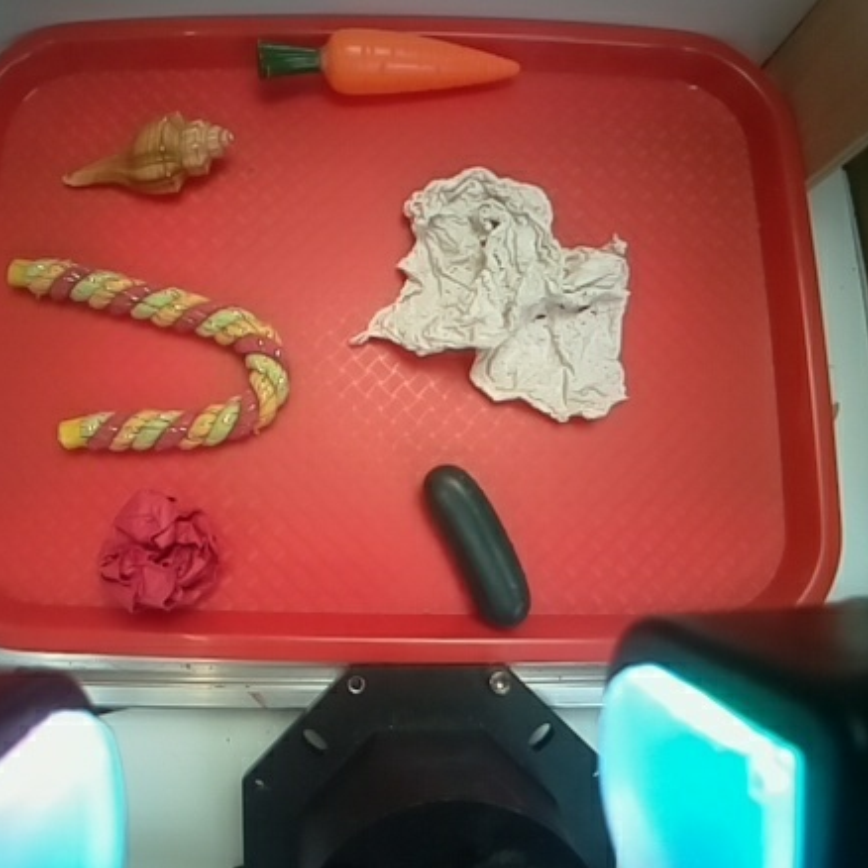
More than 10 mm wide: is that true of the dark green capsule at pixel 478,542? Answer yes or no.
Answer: Yes
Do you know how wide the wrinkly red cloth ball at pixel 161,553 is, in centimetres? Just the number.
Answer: 4.7
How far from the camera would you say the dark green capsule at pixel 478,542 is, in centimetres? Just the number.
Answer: 27.2
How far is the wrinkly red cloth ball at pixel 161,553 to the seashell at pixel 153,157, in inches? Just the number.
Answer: 6.9
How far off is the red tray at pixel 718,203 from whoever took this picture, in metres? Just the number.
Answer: 0.305
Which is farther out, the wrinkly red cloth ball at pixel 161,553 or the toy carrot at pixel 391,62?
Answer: toy carrot
